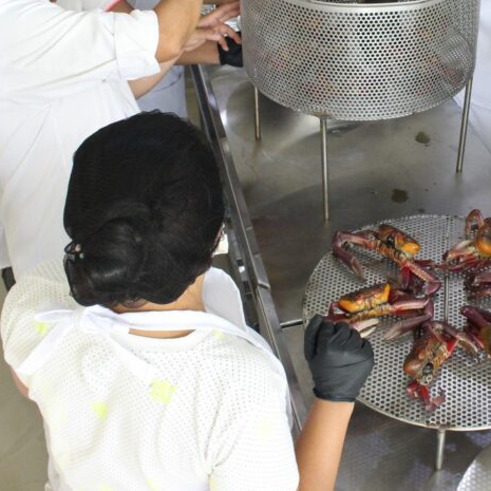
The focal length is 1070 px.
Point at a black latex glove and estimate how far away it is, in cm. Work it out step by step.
Location: (336, 359)
Edge pixels: (320, 316), (352, 400)
Size in pixels = √((352 - 320)² + (400 - 316)²) = 90 px
True size ≈ 13.1 cm
Distance = focal length × true size / size in pixels = 1070 × 13.1 / 90 = 155.7 cm
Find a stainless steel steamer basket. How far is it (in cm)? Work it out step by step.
Location: (355, 35)
Edge pixels: (242, 6), (475, 22)
Size in pixels = √((475 - 242)² + (22 - 6)²) = 234 px
True size ≈ 42.8 cm
Distance = focal length × true size / size in pixels = 1070 × 42.8 / 234 = 195.7 cm
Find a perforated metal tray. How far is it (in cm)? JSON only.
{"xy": [460, 371], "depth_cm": 174.0}
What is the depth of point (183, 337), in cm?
143.4
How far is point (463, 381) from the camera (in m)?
1.724
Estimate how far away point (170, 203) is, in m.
1.384
